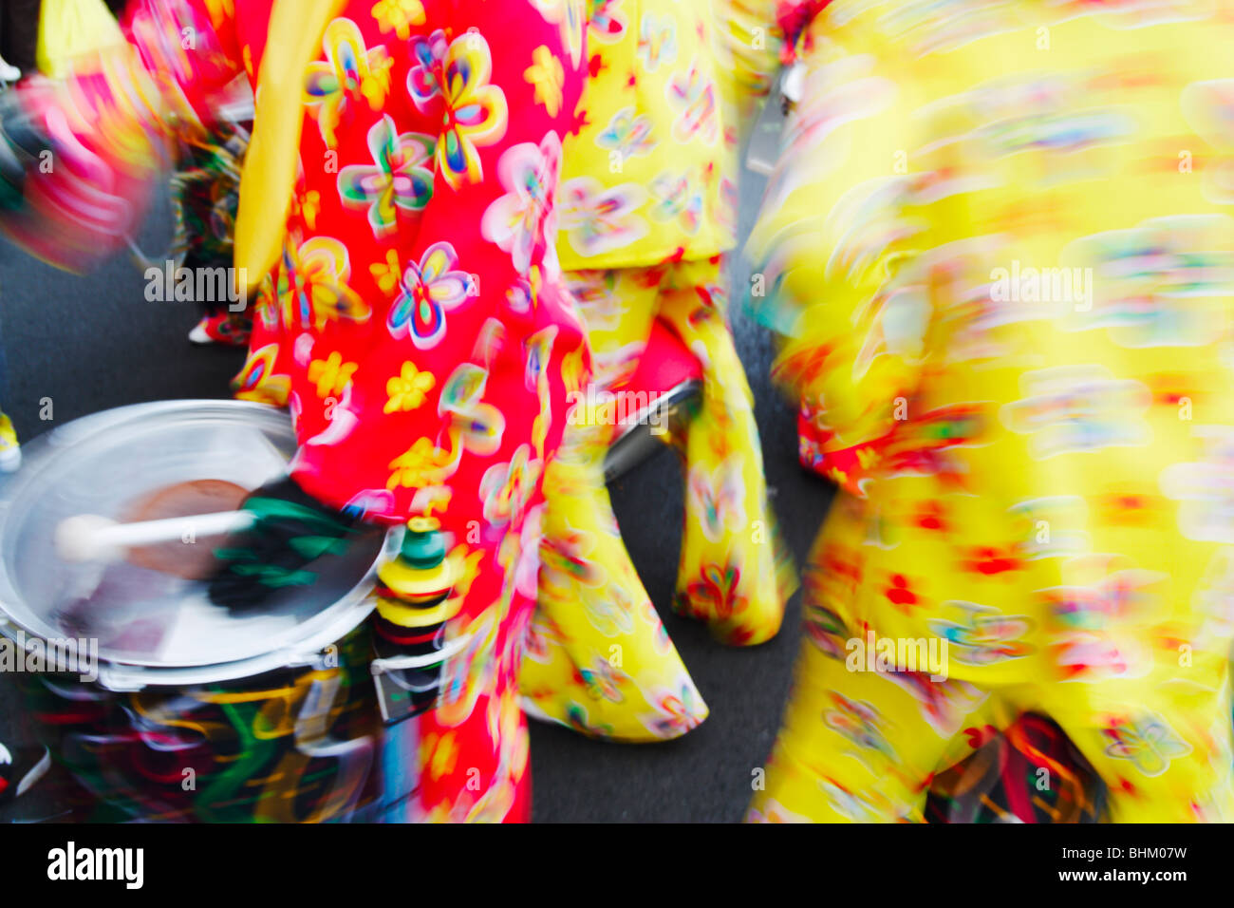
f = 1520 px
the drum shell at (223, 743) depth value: 1.34 meters
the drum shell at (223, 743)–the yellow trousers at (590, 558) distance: 0.95 meters
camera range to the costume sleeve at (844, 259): 1.39 meters
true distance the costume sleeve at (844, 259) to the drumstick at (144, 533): 0.69 meters
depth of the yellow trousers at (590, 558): 2.23 meters
